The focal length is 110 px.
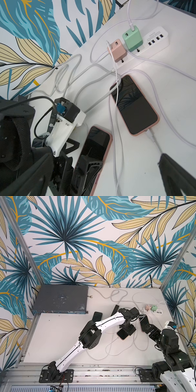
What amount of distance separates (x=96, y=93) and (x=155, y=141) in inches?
8.63

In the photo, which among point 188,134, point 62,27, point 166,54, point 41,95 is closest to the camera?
point 188,134

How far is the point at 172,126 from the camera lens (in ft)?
0.697

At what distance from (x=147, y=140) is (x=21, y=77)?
0.662 meters

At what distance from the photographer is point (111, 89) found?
12.10 inches

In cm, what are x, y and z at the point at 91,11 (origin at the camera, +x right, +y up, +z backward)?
(-2.7, 36.2, -49.2)

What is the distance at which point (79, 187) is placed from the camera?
0.190m

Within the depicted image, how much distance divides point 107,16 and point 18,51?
1.440 ft

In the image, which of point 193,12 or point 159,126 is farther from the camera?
point 193,12

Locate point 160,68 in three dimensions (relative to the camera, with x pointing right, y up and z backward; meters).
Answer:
(0.161, 0.070, -0.271)

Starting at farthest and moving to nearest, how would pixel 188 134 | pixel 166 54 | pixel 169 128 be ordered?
pixel 166 54 > pixel 169 128 > pixel 188 134

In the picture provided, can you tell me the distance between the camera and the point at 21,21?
0.456 metres

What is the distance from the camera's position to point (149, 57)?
29.9 centimetres

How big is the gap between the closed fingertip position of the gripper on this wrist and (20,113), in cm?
12.2

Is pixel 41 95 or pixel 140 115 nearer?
pixel 140 115

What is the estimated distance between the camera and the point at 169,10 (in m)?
0.323

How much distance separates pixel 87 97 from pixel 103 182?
0.230 m

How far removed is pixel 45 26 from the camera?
48.8 cm

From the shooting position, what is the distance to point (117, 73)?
0.337 metres

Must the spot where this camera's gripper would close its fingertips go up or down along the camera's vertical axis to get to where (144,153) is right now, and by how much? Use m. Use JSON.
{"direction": "down", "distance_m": 0.059}

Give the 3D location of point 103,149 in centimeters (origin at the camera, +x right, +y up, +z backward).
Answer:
(1.5, -11.7, -27.0)

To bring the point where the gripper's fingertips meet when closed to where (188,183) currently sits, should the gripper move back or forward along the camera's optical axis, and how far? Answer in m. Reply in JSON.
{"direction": "back", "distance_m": 0.035}

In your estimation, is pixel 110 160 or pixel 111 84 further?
pixel 111 84

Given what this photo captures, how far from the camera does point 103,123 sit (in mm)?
312

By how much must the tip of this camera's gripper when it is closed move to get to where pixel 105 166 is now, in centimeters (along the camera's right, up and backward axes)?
(1.2, -10.3, -16.7)

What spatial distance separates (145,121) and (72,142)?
202 mm

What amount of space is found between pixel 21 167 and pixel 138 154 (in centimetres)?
20.8
